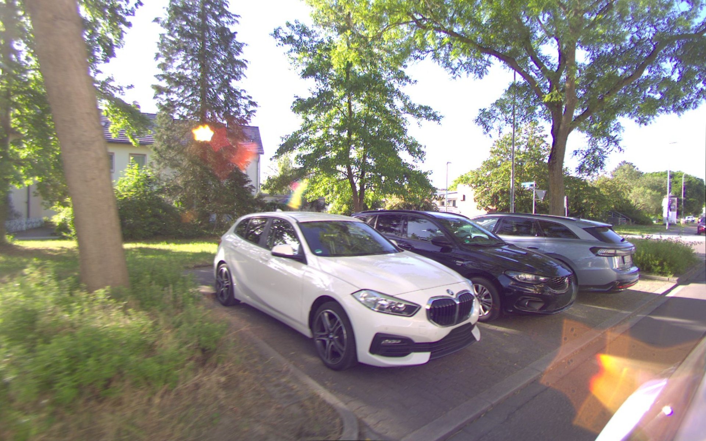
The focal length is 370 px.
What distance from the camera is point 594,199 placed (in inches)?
1425

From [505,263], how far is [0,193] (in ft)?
102

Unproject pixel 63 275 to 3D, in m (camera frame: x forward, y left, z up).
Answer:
(4.37, 3.41, -0.68)

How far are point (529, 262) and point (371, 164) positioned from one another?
13.1 metres

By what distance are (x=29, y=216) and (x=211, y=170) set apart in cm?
1582

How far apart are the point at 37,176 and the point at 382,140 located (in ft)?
40.0

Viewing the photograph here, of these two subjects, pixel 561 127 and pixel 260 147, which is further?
pixel 260 147

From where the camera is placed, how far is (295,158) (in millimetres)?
17930

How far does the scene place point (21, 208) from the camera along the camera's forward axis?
23902mm

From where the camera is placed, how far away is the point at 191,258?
8884 mm

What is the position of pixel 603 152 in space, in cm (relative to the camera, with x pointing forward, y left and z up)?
(1198, -837, 201)

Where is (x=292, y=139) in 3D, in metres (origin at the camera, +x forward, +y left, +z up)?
(18.52, 2.83, 3.74)

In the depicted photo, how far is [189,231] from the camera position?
54.3ft

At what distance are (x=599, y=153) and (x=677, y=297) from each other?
6155 mm

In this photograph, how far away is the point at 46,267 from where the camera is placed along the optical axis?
420cm

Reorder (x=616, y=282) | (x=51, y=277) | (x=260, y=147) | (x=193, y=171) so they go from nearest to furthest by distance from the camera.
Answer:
(x=51, y=277), (x=616, y=282), (x=193, y=171), (x=260, y=147)

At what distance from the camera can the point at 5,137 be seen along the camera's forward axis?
1140 cm

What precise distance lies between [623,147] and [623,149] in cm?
6

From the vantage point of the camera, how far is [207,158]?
1902cm

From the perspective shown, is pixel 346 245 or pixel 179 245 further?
pixel 179 245

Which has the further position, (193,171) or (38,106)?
(193,171)

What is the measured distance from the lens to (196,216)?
17102mm

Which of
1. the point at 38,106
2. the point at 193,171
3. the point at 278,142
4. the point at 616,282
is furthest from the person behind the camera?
the point at 278,142
